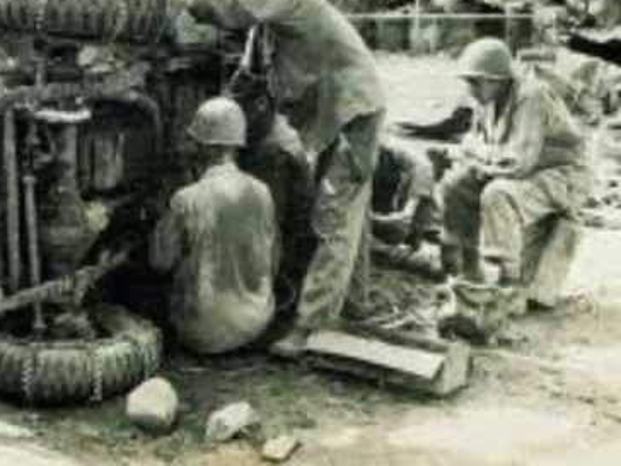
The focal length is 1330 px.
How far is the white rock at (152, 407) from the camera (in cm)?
611.7
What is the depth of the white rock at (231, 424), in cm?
610.5
